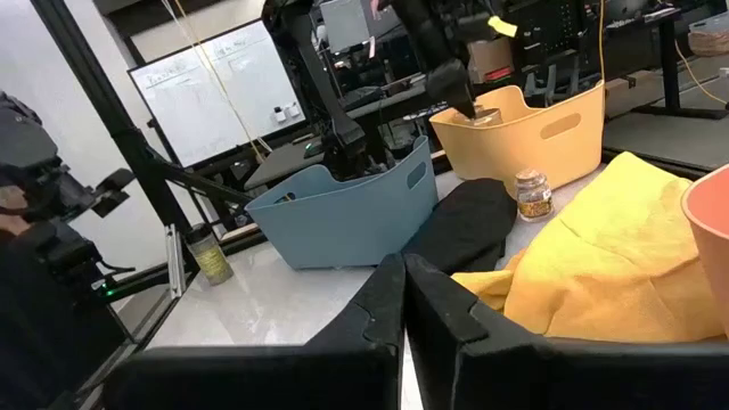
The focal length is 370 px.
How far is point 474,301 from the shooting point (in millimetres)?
74

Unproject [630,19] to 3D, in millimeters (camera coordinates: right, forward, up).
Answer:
(1648, 2335, 1186)

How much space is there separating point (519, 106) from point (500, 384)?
0.74 m

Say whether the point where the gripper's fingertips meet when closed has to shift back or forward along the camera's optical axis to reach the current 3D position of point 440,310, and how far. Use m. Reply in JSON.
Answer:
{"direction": "back", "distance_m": 0.039}

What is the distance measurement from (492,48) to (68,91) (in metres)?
2.84

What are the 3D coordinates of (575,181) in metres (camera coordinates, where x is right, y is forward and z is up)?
(0.292, 0.528, 0.034)

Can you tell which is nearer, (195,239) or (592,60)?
(195,239)

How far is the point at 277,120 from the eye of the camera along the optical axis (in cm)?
318.4

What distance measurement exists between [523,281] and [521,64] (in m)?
2.26

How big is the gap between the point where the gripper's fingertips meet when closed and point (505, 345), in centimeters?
5.4

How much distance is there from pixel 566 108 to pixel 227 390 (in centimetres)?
53.8

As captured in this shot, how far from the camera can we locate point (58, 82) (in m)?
2.48

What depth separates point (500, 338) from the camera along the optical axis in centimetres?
5.9

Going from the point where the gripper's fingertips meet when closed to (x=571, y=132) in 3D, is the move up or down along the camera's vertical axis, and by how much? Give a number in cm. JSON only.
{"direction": "up", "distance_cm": 11.6}

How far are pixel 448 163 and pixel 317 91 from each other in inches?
12.18

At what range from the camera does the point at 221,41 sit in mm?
2965

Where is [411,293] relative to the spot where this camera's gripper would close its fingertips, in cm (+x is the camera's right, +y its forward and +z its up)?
(-0.1, -2.3, -0.2)

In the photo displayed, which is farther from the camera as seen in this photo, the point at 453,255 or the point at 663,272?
the point at 453,255

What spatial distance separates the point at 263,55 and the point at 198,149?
100.7cm

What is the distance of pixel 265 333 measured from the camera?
1.476 feet

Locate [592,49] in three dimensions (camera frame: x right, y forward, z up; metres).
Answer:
(1.334, 2.215, 0.944)

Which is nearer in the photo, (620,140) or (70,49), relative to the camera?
(70,49)

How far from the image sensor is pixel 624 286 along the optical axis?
0.26 metres

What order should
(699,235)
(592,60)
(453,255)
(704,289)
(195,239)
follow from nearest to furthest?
(699,235) → (704,289) → (453,255) → (195,239) → (592,60)

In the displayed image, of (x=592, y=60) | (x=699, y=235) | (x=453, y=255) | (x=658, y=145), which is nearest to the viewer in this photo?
(x=699, y=235)

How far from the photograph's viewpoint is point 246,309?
0.52m

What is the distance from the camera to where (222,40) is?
296.3 centimetres
